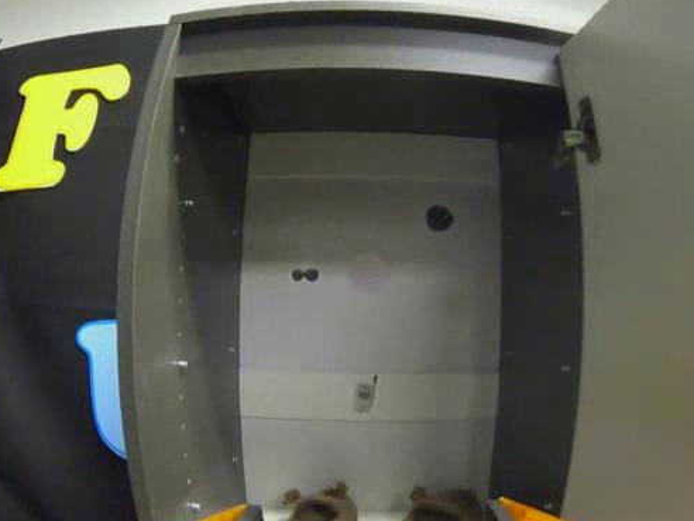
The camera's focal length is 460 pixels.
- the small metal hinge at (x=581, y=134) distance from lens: 33.6 cm
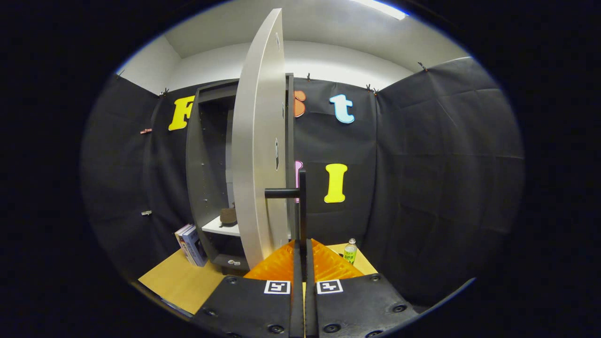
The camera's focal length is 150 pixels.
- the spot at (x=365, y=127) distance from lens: 101.1 cm
